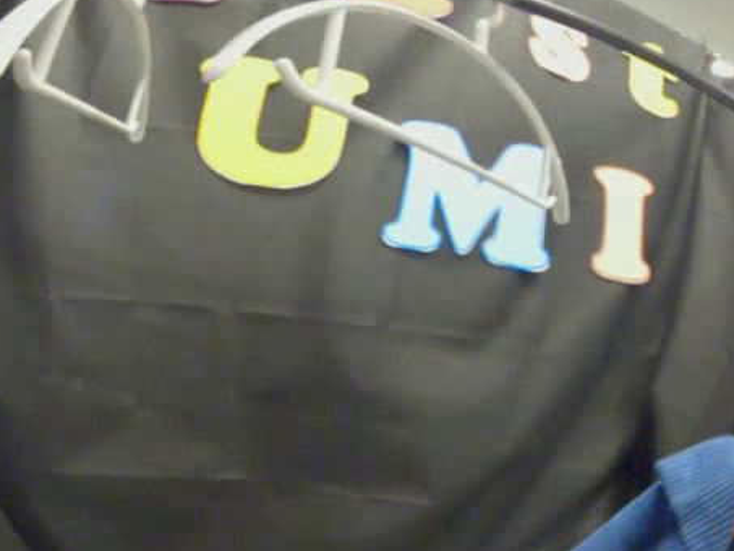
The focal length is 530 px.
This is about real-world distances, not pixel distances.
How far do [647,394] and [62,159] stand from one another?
1465 mm

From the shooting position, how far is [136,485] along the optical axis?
32.38 inches

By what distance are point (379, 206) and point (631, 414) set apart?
0.870 m

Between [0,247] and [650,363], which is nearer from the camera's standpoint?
[0,247]

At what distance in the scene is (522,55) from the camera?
109.6cm

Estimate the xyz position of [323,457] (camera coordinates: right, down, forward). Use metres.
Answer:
(-0.083, 0.398, 0.935)

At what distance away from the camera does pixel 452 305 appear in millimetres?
1042

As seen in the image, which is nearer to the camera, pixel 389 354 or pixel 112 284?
pixel 112 284

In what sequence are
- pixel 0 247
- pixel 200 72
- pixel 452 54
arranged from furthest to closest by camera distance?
pixel 452 54 > pixel 200 72 > pixel 0 247

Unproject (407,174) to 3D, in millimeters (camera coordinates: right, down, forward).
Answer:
(84, -239, 1043)

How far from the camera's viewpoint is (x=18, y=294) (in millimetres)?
781

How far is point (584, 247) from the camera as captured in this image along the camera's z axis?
111.5cm

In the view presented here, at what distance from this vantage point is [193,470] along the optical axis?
85.8cm

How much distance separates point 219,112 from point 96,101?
250 millimetres

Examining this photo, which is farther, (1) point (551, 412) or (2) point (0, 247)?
(1) point (551, 412)

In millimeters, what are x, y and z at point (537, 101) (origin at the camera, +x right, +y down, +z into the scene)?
(393, -474, 1099)

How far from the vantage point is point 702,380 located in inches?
41.15

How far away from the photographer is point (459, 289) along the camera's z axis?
104.7 centimetres

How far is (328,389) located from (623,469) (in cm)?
87.8

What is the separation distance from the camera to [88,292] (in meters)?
0.833

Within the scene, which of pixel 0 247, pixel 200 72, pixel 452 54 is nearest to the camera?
pixel 0 247

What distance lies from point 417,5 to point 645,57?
2.806ft

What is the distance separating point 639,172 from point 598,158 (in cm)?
13.1
